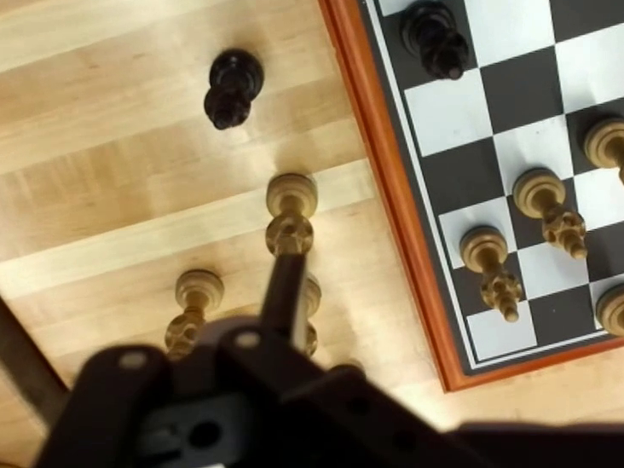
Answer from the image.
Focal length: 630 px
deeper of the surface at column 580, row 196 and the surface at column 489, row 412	The surface at column 489, row 412.
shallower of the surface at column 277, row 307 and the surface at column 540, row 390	The surface at column 277, row 307.
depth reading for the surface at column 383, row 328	42.1 centimetres.
